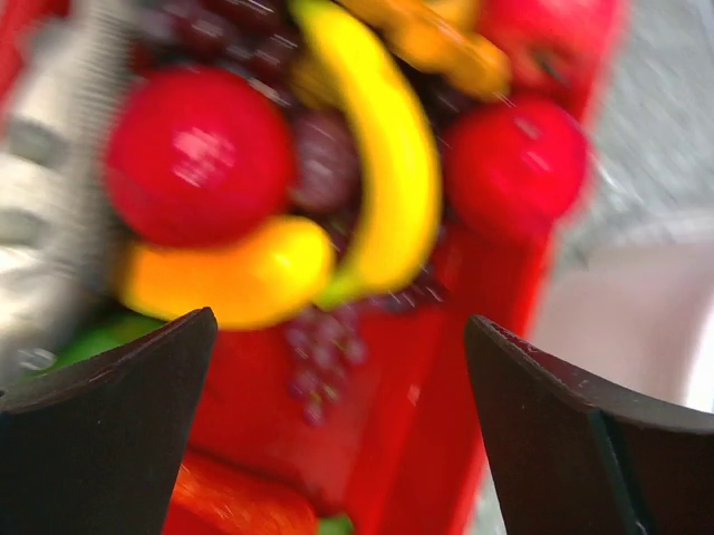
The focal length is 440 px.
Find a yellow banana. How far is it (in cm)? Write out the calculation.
Pixel: (395, 233)
Endpoints: (360, 23), (382, 292)
Apparent span = √((382 - 360)² + (292 - 23)²) = 270 px
Physical span ≈ 13.4 cm
Depth = focal length × physical span / apparent span = 440 × 13.4 / 270 = 21.8 cm
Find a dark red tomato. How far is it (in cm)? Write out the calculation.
Pixel: (202, 158)
Endpoints: (106, 157), (293, 157)
Apparent span = 293 - 106 = 187 px
Physical span ≈ 7.0 cm
Depth = focal length × physical span / apparent span = 440 × 7.0 / 187 = 16.5 cm
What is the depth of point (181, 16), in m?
0.205
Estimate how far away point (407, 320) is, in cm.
31.7
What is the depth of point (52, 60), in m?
0.176
